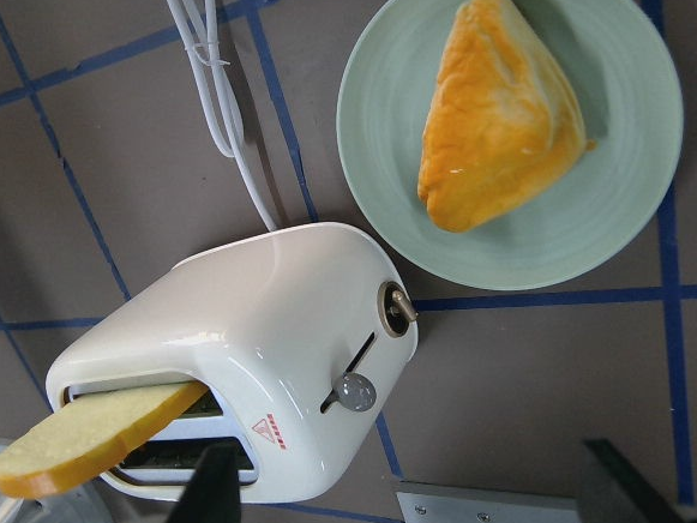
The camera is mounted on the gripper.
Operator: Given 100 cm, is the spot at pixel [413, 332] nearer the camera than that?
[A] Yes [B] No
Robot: [A] Yes
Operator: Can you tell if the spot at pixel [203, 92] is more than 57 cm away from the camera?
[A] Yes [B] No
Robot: [B] No
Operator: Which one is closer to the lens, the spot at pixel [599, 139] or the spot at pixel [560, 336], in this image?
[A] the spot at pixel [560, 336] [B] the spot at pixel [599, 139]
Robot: [B] the spot at pixel [599, 139]
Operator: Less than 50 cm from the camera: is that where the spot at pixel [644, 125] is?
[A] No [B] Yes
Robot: [B] Yes
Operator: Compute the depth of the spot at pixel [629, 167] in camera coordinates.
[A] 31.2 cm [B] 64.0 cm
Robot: [A] 31.2 cm
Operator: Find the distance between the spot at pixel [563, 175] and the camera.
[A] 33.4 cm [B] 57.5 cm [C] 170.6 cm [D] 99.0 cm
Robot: [A] 33.4 cm
